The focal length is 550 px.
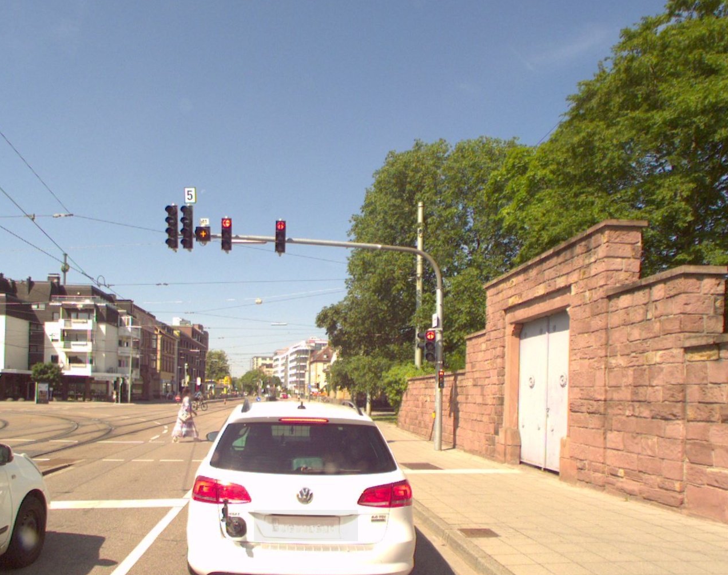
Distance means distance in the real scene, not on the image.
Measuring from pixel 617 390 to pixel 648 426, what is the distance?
82 centimetres

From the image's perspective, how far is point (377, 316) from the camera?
26639 millimetres

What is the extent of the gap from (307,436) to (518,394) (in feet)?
29.9

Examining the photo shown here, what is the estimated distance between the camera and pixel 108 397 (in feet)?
221

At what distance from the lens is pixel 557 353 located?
10.6 m

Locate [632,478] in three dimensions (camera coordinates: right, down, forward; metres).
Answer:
(3.52, 2.55, 7.67)

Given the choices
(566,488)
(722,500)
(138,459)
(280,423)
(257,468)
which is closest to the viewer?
(257,468)

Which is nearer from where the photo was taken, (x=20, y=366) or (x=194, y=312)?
(x=194, y=312)

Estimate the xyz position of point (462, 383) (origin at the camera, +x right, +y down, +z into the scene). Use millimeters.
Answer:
(2530, 2566, 15098)

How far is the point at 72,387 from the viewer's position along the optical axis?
64.5 m

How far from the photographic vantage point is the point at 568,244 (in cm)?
989

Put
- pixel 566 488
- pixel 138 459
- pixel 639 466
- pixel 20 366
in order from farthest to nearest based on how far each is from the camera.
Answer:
pixel 20 366
pixel 138 459
pixel 566 488
pixel 639 466

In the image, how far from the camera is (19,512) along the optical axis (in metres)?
4.06

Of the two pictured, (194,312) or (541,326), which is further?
(194,312)

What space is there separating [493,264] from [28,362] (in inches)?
2496

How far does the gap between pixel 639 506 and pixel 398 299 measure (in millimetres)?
18872

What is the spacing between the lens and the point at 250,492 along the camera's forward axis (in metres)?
3.53

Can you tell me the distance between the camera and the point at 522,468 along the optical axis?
425 inches

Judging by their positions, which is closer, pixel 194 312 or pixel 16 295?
pixel 194 312

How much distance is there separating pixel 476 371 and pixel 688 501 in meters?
7.34

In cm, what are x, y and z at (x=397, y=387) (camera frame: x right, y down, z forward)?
(126, 395, 2214)

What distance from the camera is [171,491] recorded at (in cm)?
758

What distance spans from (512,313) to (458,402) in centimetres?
402
